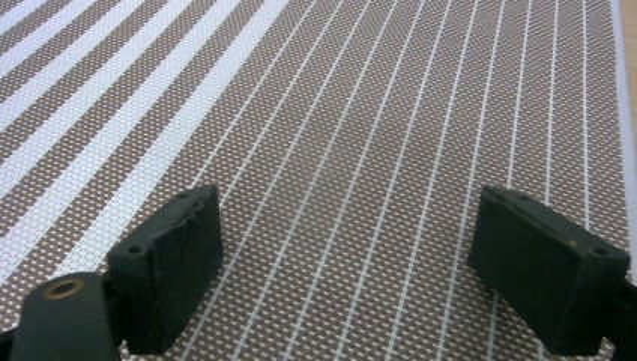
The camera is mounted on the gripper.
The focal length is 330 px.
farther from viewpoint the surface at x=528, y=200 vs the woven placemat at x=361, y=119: the woven placemat at x=361, y=119
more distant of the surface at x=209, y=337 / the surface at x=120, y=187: the surface at x=120, y=187
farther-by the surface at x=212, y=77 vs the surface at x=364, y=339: 4.8 cm
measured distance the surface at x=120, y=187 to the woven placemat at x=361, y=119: 9.0 cm
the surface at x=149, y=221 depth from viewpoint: 6.6 cm
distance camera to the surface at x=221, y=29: 15.4 cm
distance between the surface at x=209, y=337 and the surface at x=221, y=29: 13.3 cm
